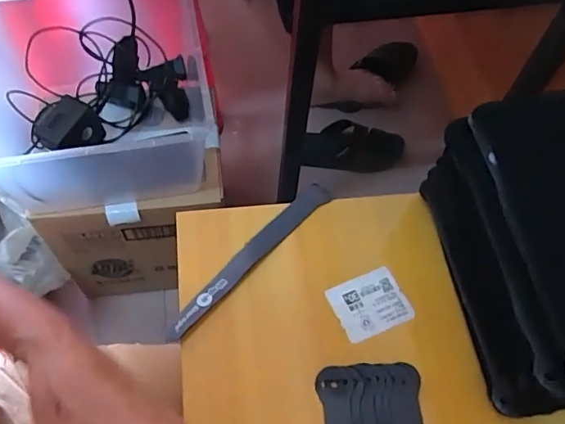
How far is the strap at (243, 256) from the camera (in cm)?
41.1
